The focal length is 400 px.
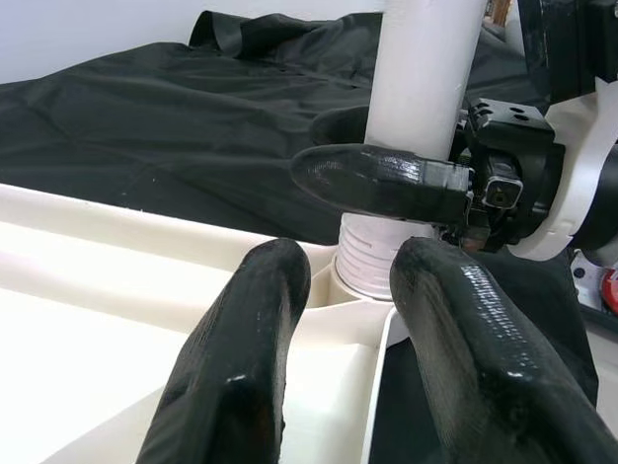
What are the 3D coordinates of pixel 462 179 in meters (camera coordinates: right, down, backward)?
(0.057, -0.020, -0.147)

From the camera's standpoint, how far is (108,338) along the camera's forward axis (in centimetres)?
19.7

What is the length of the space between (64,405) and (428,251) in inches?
6.61

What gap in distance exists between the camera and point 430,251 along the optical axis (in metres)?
0.083

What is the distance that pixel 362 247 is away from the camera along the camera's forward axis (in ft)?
0.598

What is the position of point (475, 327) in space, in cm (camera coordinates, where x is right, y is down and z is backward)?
(2.6, 1.5, -6.1)

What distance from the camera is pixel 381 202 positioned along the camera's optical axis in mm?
149

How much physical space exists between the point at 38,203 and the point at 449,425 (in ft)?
0.812

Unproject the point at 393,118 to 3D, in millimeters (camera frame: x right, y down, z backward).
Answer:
(34, -45, -159)

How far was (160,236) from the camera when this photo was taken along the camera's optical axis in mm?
228

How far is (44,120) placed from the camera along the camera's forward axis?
1.200 feet

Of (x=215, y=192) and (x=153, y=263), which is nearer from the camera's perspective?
(x=153, y=263)

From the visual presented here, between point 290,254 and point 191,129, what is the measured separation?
32.6 cm

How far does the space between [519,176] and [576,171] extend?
1.8 cm

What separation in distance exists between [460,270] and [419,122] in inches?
3.85

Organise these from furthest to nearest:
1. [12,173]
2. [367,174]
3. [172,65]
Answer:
1. [172,65]
2. [12,173]
3. [367,174]

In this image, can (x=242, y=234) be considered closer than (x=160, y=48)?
Yes

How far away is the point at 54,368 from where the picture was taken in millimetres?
182

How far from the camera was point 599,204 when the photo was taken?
0.153 m

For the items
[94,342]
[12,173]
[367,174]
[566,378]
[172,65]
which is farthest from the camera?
[172,65]

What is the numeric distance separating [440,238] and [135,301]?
0.512 feet

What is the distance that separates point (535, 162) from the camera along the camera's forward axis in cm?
14.6

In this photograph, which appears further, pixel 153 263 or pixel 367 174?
pixel 153 263
